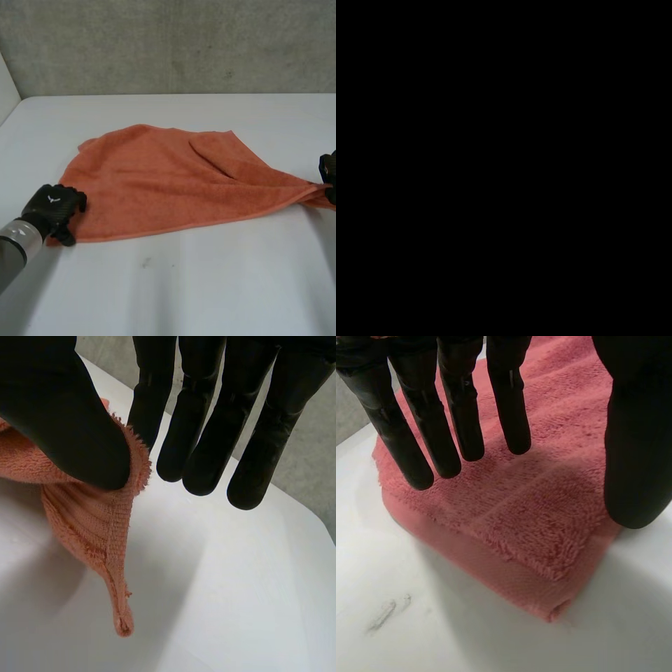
[request] What's the distance from my viewpoint to the spot at (192, 573)?
[reply] approximately 0.231 metres
[request] Q: distance between the spot at (88, 369) and the counter at (233, 602)?
[reply] approximately 0.570 metres
[request] What's the distance from my viewpoint to the counter at (233, 602)?
[reply] approximately 0.233 metres
